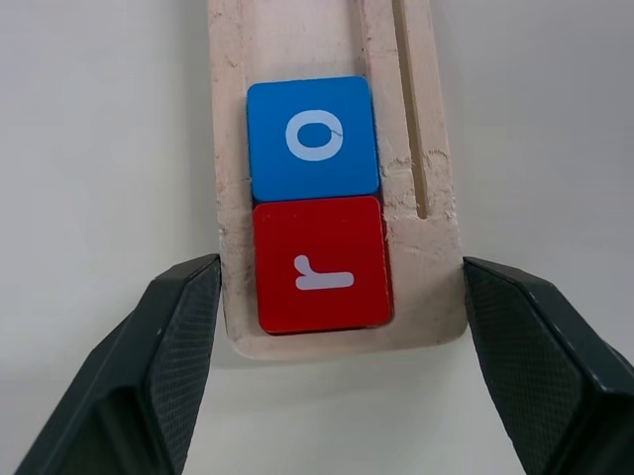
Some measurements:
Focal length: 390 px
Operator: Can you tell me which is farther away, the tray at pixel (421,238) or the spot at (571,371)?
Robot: tray at pixel (421,238)
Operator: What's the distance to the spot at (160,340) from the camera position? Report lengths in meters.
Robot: 0.063
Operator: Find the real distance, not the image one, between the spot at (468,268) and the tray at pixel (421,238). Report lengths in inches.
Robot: 0.5
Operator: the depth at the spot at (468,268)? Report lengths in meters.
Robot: 0.095
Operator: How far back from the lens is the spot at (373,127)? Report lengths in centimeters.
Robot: 10.1
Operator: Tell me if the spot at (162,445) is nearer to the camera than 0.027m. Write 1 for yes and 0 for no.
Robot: 0
